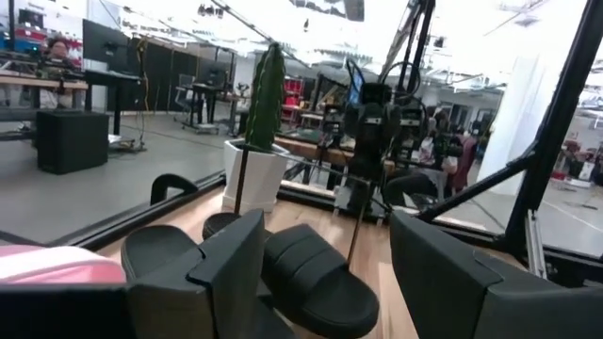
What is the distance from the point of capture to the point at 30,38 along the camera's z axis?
3.307m

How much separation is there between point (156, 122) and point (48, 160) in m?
3.011

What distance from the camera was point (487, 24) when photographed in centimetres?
443.4

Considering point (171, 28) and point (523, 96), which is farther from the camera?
point (171, 28)

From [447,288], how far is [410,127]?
1.814 feet

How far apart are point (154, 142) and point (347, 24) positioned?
3.612 metres

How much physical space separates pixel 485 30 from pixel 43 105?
5.803 m

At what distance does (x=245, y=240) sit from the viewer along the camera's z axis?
0.082m

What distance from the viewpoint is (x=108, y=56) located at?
371.1cm

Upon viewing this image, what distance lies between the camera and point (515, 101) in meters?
4.224

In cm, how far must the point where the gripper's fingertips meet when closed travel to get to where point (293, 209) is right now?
64.8

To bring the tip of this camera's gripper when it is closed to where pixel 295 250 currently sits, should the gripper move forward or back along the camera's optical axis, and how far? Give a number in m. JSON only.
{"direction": "forward", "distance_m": 0.221}

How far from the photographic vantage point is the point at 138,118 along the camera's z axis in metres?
5.229

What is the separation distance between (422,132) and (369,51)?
4.849 meters

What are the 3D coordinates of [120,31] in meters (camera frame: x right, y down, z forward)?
(-2.260, -1.731, 3.725)

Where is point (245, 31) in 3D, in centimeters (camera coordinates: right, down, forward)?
(-101.5, -245.9, 532.3)

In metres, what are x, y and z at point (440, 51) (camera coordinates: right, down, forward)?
(2.142, -1.885, 4.739)

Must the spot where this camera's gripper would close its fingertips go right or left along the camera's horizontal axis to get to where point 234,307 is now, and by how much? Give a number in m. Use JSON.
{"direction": "left", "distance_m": 0.027}

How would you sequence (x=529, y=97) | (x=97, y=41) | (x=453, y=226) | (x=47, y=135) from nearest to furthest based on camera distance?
(x=453, y=226), (x=47, y=135), (x=97, y=41), (x=529, y=97)

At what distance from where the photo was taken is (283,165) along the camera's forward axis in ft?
2.239

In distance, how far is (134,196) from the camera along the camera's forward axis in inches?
110.02

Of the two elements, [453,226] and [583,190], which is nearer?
[453,226]

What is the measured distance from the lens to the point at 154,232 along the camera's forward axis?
1.186ft

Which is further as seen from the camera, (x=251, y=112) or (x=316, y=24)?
(x=316, y=24)

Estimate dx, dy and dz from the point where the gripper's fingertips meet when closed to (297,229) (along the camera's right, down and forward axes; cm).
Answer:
(-1.7, 5.0, 25.6)

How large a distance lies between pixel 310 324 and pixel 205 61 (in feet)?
19.610

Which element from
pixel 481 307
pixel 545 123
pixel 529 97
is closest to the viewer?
pixel 481 307
